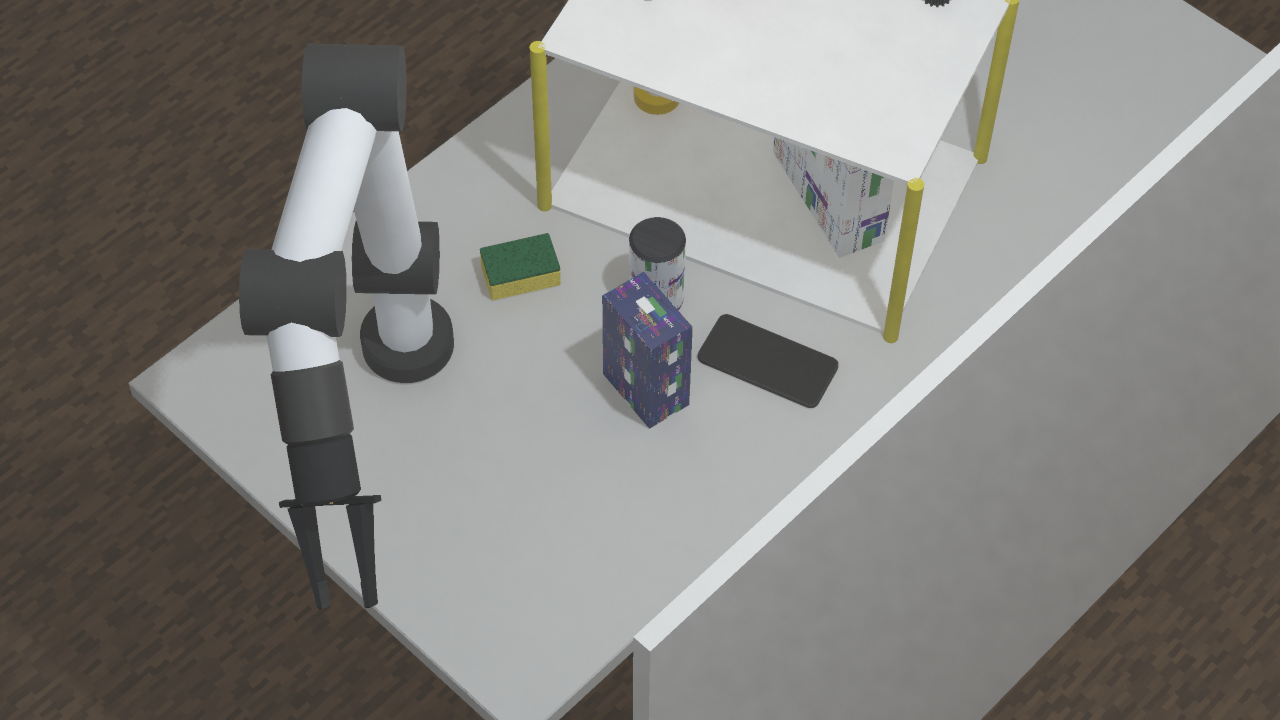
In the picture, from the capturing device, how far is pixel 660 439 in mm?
2709

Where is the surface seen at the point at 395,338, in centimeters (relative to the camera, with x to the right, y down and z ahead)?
(-28.3, -2.5, 271.3)

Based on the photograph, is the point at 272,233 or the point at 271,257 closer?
the point at 271,257

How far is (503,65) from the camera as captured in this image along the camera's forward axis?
3895 mm

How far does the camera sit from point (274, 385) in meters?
2.225

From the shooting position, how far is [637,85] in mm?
2633

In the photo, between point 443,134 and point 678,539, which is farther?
point 443,134

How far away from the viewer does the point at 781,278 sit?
9.286 feet

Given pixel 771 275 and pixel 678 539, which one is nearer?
pixel 678 539

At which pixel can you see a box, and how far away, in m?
(646, 349), 2.593 m

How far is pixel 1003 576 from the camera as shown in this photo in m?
2.821

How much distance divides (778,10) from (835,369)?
0.423 metres

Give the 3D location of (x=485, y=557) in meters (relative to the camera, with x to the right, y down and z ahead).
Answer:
(-0.172, 0.220, 2.621)

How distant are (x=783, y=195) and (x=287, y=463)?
69.8 cm

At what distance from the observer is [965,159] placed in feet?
9.631

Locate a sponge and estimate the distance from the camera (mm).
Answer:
[520, 266], 2803 mm

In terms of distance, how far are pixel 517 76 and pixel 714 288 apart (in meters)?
1.156

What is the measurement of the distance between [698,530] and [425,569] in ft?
1.013

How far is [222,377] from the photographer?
2754 millimetres
